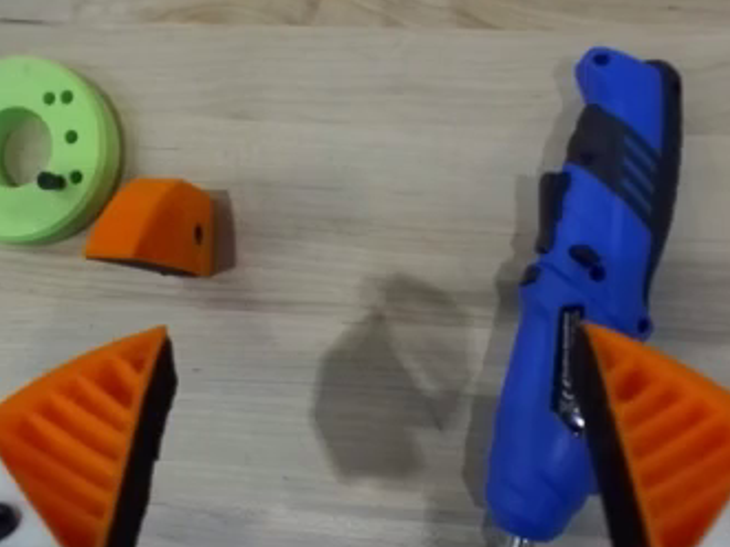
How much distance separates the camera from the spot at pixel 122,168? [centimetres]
In this image, the depth of the spot at pixel 122,168 is roughly 39.2 cm.

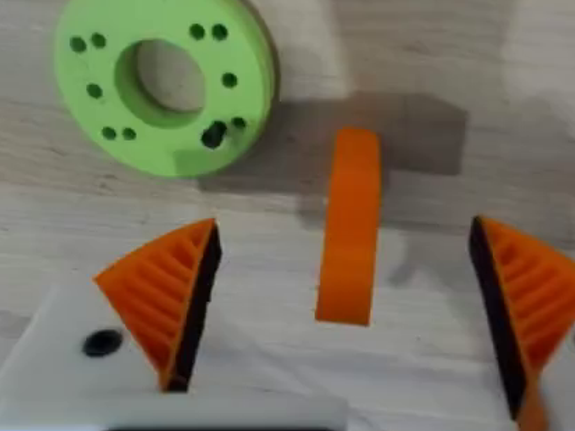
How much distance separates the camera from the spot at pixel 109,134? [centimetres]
In this image, the depth of the spot at pixel 109,134 is roughly 23.4 cm.

